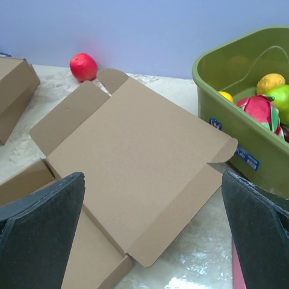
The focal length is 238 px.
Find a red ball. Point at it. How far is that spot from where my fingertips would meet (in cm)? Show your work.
Where the fingertips would meet: at (151, 176), depth ~ 14.9 cm
Red ball: at (84, 65), depth ~ 66.6 cm
Ahead = object depth - fingertip depth = 66.6 - 14.9 = 51.7 cm
Right of the fingertips ~ -19.7 cm
Down from the fingertips ~ -25.0 cm
Distance = sqrt(ahead**2 + right**2 + down**2) = sqrt(51.7**2 + (-19.7)**2 + (-25.0)**2) = 60.7 cm
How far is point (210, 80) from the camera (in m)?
0.49
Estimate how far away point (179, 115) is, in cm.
42.8
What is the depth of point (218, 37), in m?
0.56
